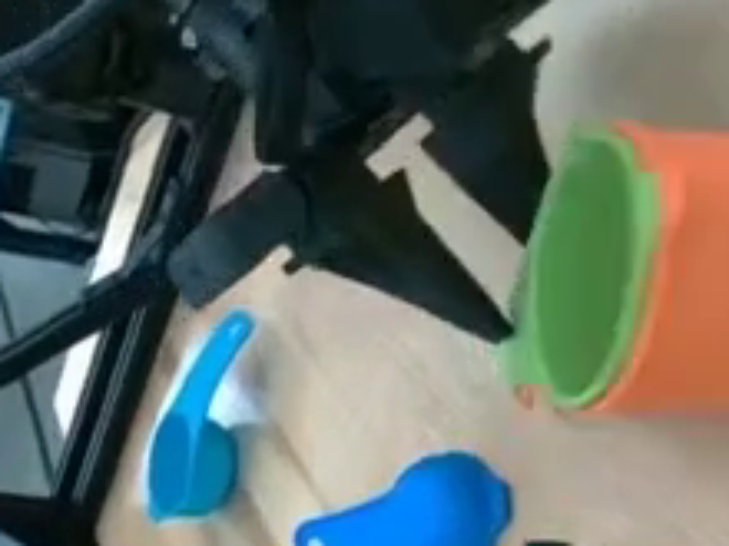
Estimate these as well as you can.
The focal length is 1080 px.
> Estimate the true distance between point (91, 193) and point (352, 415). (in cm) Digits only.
262
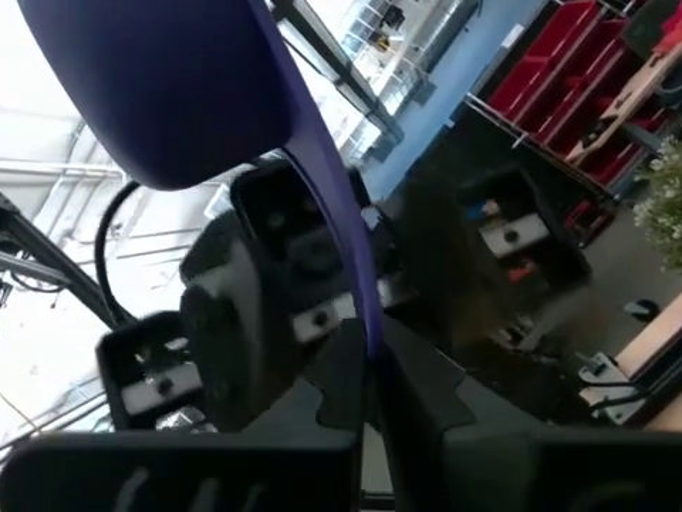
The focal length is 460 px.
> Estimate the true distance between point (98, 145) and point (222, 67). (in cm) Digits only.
332
